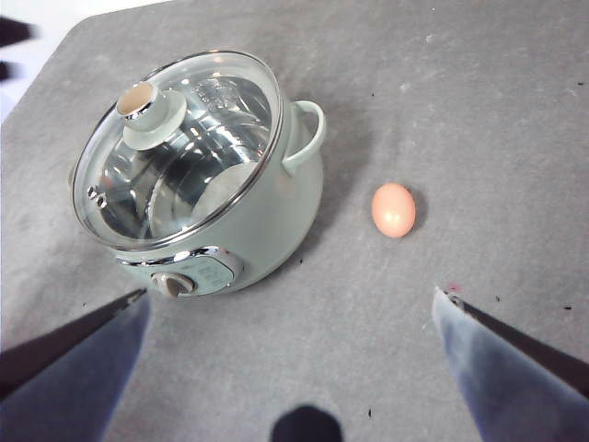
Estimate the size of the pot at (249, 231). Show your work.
Real size ≈ 22.8 cm
Edge pixels: (129, 270), (278, 83)
Size in the image = sqrt((278 - 129)^2 + (270 - 83)^2) = 239 px
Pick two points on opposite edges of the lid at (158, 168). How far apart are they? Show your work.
Real size ≈ 23.5 cm
Edge pixels: (94, 233), (263, 63)
Size in the image = sqrt((263 - 94)^2 + (233 - 63)^2) = 240 px
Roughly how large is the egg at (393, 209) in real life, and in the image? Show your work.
Real size ≈ 5.6 cm
Edge pixels: (393, 182), (393, 238)
Size in the image = 238 - 182 = 56 px
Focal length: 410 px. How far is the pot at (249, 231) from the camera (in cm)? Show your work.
Distance from the camera = focal length * real size / size in the image = 410 * 22.8 / 239 = 39.1 cm
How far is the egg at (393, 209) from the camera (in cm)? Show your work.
Distance from the camera = focal length * real size / size in the image = 410 * 5.6 / 56 = 41.0 cm
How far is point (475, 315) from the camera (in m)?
0.113
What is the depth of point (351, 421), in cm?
35.9
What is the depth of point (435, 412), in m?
0.339
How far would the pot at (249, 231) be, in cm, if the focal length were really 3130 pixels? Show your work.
Distance from the camera = focal length * real size / size in the image = 3130 * 22.8 / 239 = 298.6 cm
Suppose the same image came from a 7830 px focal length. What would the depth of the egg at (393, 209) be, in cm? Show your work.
Distance from the camera = focal length * real size / size in the image = 7830 * 5.6 / 56 = 783.0 cm
